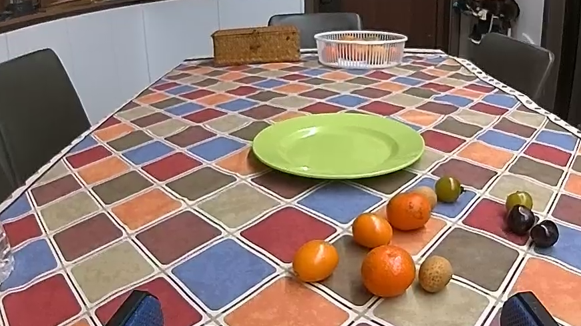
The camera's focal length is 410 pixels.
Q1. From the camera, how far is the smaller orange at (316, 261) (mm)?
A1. 304 millimeters

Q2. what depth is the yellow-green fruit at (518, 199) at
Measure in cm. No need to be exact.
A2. 38 centimeters

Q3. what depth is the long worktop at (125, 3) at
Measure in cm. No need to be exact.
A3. 172 centimeters

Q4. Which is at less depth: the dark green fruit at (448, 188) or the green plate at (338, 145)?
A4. the dark green fruit

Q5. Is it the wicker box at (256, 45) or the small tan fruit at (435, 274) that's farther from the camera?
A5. the wicker box

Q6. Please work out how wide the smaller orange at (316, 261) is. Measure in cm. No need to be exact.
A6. 3 centimeters

